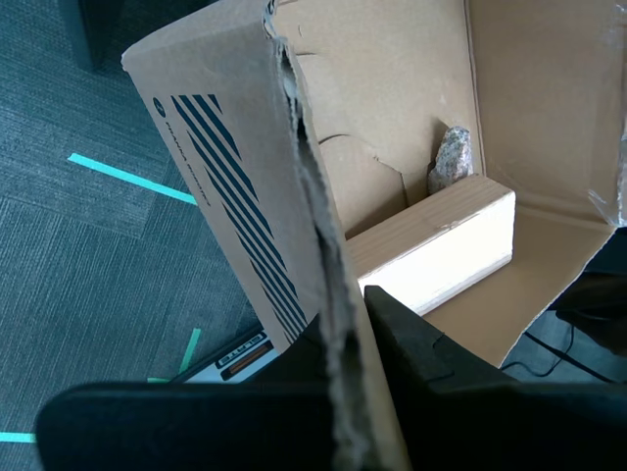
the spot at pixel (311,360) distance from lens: 64 millimeters
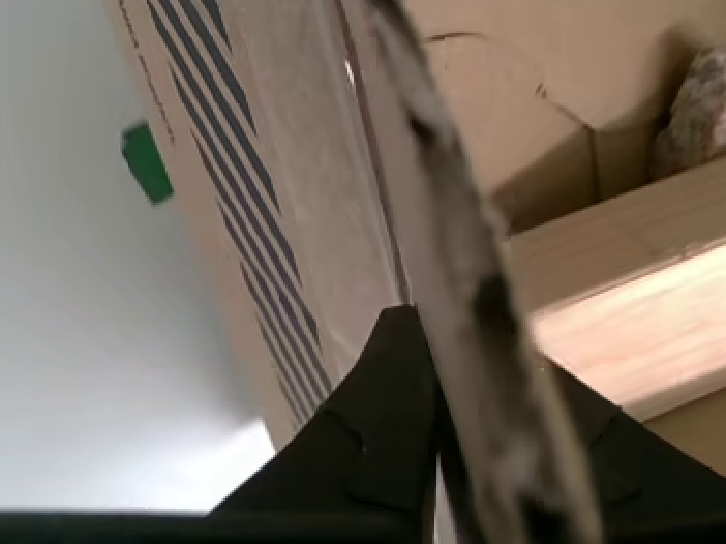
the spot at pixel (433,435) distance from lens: 73 millimeters
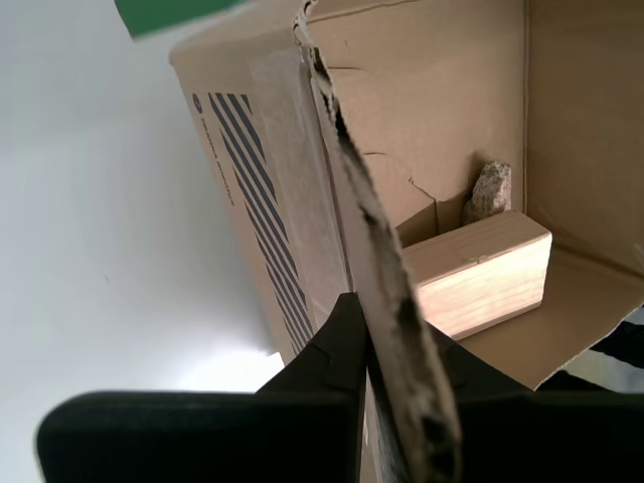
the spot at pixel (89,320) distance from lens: 222 millimeters
